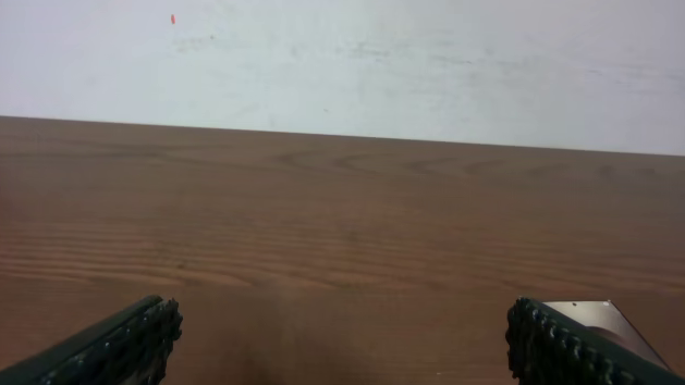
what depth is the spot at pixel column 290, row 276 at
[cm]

33.1

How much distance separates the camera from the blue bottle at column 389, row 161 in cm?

not in this picture

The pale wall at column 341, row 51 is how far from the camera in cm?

55.4

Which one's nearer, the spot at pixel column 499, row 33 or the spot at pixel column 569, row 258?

spot at pixel column 569, row 258

